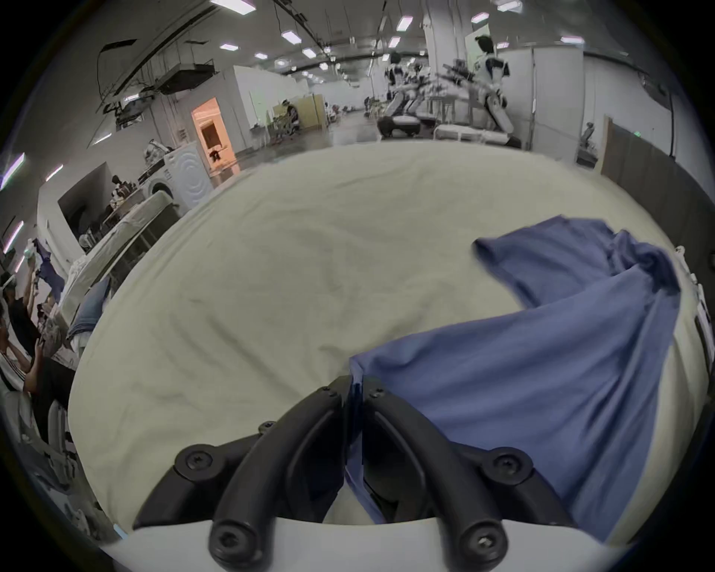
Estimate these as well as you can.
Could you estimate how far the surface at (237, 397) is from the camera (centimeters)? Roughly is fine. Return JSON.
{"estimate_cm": 13}
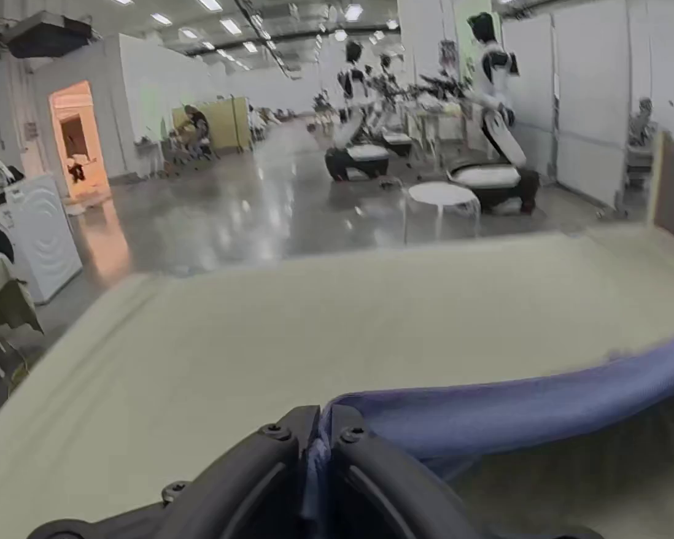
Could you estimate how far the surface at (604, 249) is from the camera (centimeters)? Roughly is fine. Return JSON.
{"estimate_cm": 88}
